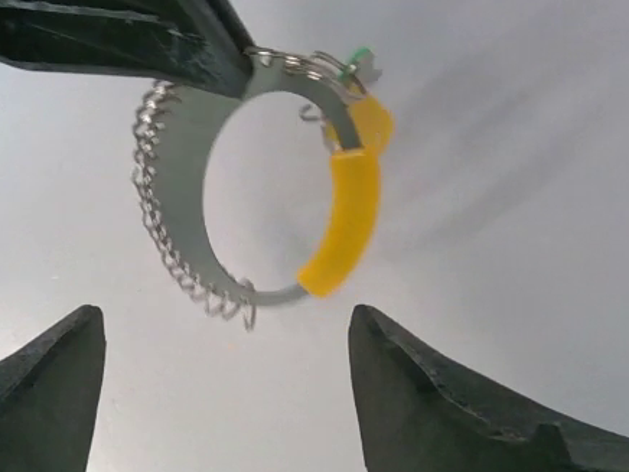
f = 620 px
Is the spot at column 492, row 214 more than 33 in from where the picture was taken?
Nope.
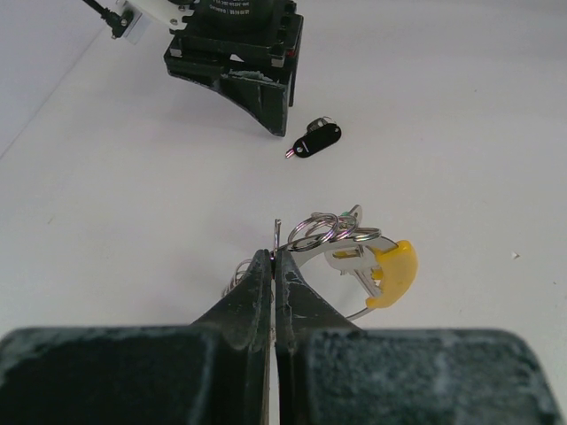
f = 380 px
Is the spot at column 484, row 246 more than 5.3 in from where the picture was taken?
Yep.
